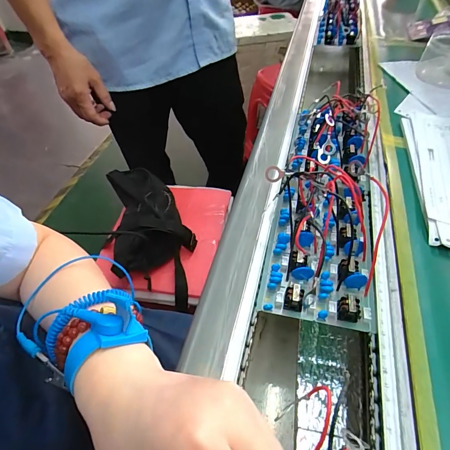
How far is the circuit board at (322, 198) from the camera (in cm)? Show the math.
Edges: (337, 94), (318, 321)
Real size ≈ 25.6 cm
Apparent size = √((337 - 318)² + (321 - 94)²) = 228 px
Focal length ≈ 320 px
Depth = focal length · real size / apparent size = 320 · 25.6 / 228 = 35.9 cm
